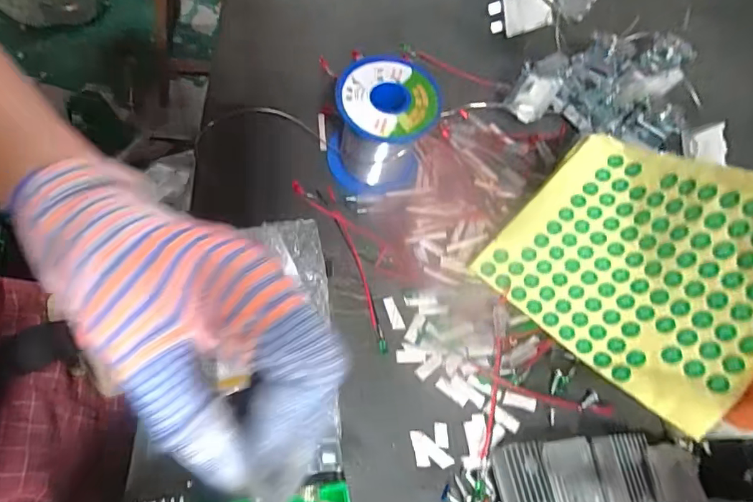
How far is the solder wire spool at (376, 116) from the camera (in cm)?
31.3
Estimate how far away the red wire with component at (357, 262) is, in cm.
30.7
